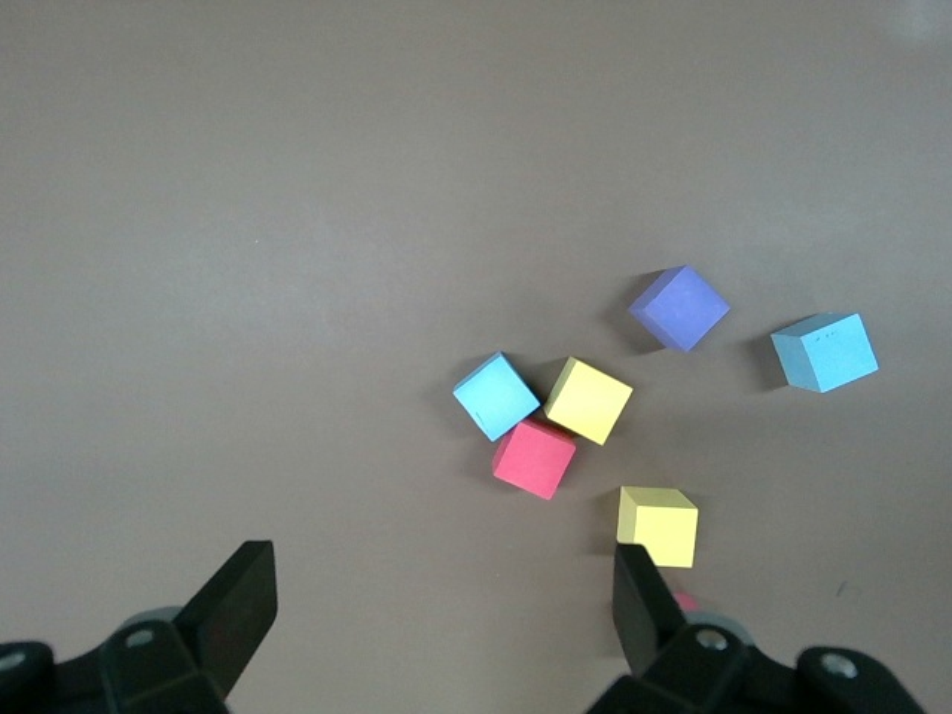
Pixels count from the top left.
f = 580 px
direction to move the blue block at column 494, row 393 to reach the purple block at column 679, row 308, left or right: right
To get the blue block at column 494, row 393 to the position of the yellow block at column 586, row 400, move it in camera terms 8.9 centimetres to the right, 0.7 centimetres down and 0.1 centimetres back.
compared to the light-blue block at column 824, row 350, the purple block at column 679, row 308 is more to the left in this shot.
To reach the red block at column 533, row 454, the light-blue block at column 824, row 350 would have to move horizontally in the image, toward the left.
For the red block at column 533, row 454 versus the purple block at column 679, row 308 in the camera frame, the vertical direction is down.
